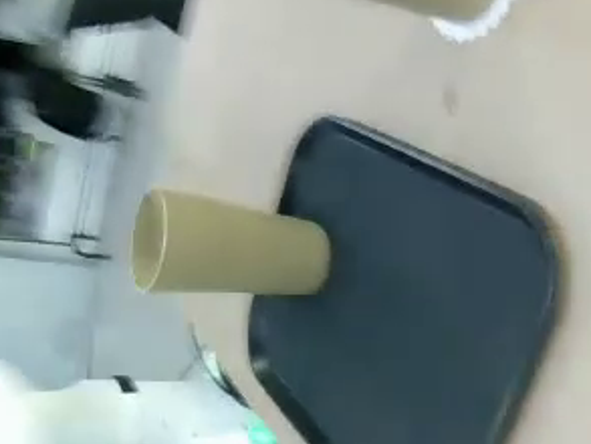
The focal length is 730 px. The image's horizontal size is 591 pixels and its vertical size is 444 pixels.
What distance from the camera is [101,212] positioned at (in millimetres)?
4535

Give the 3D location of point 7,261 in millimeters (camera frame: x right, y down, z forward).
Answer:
(-1745, 216, 4209)

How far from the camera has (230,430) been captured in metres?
0.974

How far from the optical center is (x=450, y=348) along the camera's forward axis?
0.489 metres

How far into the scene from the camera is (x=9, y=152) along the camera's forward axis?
12.777 feet

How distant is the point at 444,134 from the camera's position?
0.526 metres

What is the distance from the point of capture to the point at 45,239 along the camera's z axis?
4.425 meters

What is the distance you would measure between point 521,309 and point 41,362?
14.713 feet

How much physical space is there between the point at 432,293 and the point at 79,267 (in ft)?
13.720

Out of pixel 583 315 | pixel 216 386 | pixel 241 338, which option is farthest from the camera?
pixel 216 386

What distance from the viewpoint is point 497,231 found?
46.6cm

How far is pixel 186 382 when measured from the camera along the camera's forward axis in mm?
1019

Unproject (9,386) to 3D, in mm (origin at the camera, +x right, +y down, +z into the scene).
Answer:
(-370, 206, 878)

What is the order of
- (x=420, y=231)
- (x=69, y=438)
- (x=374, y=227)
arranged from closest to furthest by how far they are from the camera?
(x=420, y=231) → (x=374, y=227) → (x=69, y=438)

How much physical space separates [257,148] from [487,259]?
369 mm

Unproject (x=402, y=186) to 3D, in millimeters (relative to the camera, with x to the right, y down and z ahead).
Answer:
(82, -28, 559)

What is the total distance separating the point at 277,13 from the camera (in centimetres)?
78.0

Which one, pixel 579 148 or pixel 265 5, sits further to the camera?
pixel 265 5

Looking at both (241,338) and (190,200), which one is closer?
(190,200)

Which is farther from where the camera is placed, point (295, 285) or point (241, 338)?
point (241, 338)

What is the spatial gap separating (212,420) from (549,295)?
26.15 inches

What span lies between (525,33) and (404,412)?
28.3 centimetres

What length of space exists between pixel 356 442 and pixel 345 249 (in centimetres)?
16.0
